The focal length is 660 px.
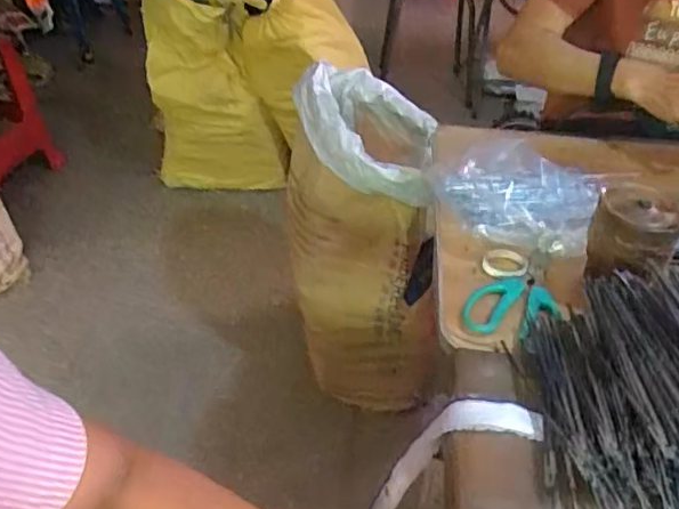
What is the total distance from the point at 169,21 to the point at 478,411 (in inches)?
55.62

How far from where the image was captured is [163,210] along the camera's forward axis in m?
1.866

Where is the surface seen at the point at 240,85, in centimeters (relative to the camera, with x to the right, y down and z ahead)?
(-24.9, -42.6, 165.4)

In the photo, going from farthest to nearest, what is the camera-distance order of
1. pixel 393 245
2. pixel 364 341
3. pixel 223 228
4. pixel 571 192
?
pixel 223 228, pixel 364 341, pixel 393 245, pixel 571 192

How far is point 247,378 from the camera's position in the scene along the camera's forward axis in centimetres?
141.9

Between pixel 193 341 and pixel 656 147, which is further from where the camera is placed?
pixel 193 341

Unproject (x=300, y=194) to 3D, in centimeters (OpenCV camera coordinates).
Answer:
(-6.9, -10.7, 117.5)

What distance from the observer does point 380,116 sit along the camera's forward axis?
123.8cm

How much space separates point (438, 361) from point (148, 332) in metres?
0.698

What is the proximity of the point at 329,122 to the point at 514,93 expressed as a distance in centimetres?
129.3

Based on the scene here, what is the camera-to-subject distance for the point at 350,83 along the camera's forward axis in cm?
122.0

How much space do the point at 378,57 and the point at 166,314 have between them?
162.0cm

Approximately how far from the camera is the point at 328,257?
3.936 ft

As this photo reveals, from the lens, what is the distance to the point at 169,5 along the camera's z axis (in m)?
1.579

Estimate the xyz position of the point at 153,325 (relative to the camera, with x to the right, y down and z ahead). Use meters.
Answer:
(-0.429, 0.164, 1.545)

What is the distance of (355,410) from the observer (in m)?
1.324

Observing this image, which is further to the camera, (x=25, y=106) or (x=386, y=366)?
(x=25, y=106)

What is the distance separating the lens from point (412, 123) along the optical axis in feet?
3.862

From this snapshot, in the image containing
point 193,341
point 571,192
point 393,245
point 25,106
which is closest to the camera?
point 571,192

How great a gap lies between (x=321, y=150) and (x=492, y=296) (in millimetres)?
502

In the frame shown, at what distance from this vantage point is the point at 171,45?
1721mm

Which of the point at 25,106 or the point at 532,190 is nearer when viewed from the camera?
the point at 532,190

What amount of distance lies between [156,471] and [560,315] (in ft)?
1.388
